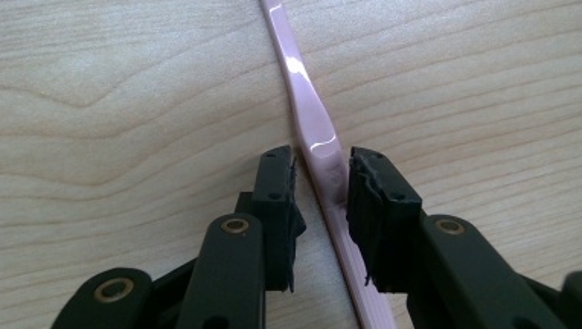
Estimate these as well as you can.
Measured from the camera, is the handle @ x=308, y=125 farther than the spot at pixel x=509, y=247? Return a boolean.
False

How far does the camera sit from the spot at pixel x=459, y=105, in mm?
I'd estimate 115 millimetres.

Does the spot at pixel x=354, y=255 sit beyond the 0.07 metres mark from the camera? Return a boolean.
True

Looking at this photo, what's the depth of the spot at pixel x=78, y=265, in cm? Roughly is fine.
It's roughly 11 centimetres from the lens.

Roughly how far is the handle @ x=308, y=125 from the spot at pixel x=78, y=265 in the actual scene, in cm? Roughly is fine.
Roughly 9 centimetres.

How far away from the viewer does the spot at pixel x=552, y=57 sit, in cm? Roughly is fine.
Close to 12 centimetres.

